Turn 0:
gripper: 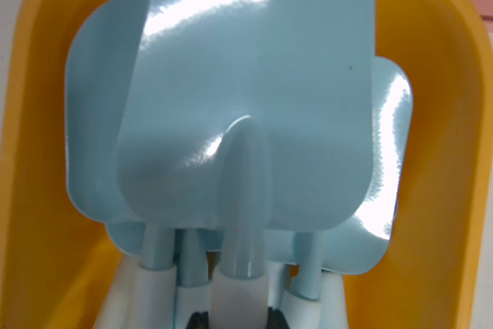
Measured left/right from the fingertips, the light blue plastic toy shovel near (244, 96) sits 2 mm to the right.
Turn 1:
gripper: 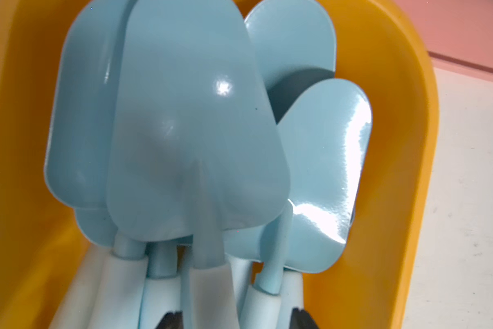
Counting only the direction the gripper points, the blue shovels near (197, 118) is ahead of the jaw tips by 36 mm.
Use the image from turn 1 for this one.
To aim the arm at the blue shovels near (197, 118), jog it 15 mm to the left and 57 mm up.
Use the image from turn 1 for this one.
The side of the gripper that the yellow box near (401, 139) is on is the right.
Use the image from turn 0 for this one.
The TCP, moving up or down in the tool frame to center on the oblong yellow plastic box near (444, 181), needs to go 35 mm up.
